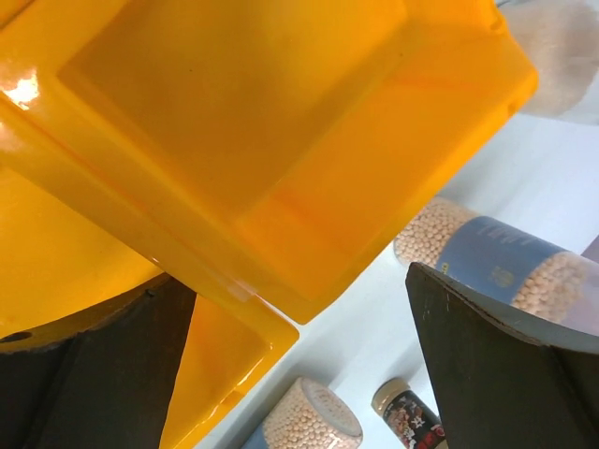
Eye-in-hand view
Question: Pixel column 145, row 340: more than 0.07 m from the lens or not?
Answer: Yes.

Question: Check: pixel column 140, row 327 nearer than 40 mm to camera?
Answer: No.

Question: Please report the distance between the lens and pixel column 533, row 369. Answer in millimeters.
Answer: I'd estimate 67 mm.

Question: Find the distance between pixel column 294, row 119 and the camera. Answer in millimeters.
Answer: It's 185 mm away.

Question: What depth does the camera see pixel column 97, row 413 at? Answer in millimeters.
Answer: 79 mm or so.

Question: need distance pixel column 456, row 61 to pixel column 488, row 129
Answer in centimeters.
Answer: Approximately 4.5 cm.

